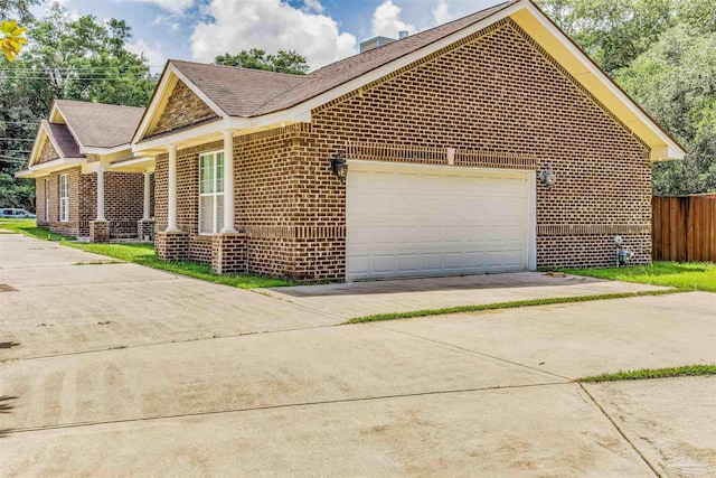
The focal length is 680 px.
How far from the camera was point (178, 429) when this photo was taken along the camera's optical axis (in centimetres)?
463

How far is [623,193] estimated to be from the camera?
16844 millimetres

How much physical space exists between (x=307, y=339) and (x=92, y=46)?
59672 millimetres

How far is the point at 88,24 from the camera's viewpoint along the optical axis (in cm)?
5906

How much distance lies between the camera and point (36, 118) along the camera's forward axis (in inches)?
2063

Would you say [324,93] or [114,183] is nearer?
[324,93]

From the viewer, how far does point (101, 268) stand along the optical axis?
15.2 m

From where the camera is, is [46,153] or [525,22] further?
[46,153]

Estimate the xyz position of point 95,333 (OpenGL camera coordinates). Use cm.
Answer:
(-302, -108, -782)

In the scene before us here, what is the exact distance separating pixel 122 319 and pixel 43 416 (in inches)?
155

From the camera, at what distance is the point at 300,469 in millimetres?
3961

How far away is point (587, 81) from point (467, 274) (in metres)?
5.57

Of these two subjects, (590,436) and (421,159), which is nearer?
(590,436)

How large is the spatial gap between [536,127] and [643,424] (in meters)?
11.7

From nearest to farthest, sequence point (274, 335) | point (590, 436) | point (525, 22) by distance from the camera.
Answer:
point (590, 436) → point (274, 335) → point (525, 22)

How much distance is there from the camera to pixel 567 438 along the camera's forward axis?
448 cm

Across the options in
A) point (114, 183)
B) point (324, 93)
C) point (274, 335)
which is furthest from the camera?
point (114, 183)

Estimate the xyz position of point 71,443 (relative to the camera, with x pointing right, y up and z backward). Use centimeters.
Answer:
(-183, -131, -433)

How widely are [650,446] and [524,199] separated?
11588 mm

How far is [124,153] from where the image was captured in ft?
80.6

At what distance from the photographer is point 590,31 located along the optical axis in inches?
1742

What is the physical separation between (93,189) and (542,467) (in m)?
25.5

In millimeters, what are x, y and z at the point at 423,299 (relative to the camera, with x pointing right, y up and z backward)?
(1021, -943, -10594)
